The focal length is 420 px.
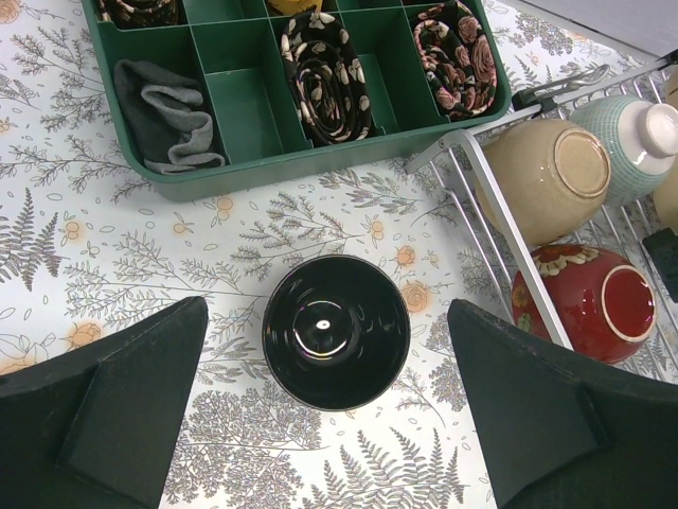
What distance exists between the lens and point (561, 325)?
1.027 feet

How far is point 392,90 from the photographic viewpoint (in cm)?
39.4

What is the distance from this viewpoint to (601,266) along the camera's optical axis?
0.319 m

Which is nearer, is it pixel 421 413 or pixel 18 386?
pixel 18 386

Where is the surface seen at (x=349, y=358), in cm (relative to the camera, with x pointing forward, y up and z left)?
(34.0, -8.2, -1.5)

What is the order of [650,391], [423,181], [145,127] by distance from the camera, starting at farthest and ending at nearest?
[423,181] → [145,127] → [650,391]

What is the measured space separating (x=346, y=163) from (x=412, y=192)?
81 millimetres

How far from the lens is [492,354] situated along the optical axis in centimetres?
11.1

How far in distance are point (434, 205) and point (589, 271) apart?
147 millimetres

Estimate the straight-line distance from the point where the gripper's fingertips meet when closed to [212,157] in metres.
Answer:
0.181

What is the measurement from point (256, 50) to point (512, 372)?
33.3 cm

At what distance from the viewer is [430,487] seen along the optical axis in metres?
0.365

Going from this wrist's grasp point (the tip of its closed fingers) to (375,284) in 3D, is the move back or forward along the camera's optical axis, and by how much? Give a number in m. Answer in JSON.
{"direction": "forward", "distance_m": 0.174}

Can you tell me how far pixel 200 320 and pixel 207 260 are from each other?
0.205 metres

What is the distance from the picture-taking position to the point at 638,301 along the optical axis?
32.0 centimetres

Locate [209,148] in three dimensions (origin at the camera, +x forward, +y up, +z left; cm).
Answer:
(29.9, 7.9, 8.8)

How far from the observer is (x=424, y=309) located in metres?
0.388

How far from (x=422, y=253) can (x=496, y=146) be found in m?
0.114

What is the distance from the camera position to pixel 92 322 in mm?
313

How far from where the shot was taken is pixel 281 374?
0.962ft

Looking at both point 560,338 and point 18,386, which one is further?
point 560,338

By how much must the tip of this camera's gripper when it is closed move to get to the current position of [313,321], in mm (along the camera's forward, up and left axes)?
(193, -34, 13)

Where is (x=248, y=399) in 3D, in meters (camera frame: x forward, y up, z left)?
(0.335, -0.114, 0.066)

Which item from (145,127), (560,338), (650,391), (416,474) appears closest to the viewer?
(650,391)

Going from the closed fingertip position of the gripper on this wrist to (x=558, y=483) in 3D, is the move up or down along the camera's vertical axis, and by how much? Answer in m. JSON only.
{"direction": "down", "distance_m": 0.025}

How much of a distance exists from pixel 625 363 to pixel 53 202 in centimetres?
56.9

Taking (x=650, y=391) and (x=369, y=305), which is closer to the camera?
(x=650, y=391)
